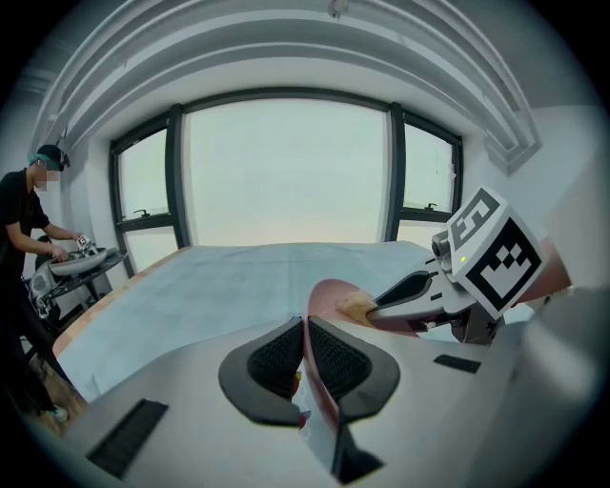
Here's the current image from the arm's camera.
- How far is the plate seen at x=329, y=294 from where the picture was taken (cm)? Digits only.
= 16.1
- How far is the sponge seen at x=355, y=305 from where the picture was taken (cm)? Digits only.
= 16.8
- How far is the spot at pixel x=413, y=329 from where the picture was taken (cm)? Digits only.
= 12.6
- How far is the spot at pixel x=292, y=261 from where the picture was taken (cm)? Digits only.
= 54.6
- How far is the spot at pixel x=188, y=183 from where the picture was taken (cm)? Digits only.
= 87.3
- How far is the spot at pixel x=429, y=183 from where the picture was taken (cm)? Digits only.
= 102.1
